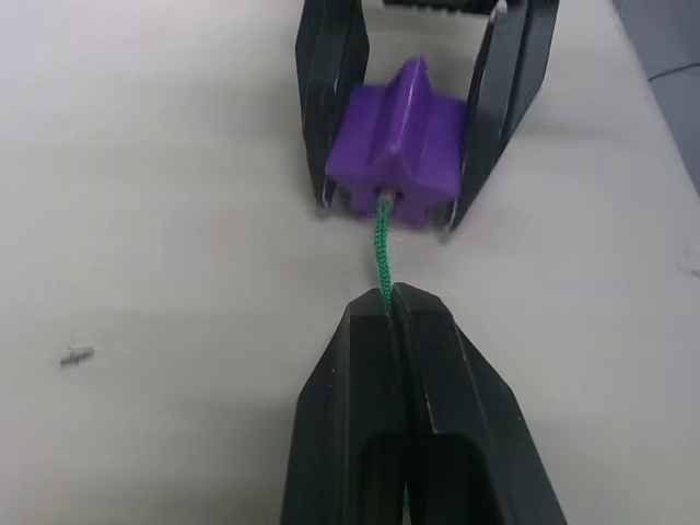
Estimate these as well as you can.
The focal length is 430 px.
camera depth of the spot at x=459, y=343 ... 2.7 in
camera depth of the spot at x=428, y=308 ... 3.0 in
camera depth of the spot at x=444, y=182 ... 4.1 in
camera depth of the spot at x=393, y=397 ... 2.4 in
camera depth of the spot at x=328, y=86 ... 4.4 in
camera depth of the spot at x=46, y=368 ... 4.0 in
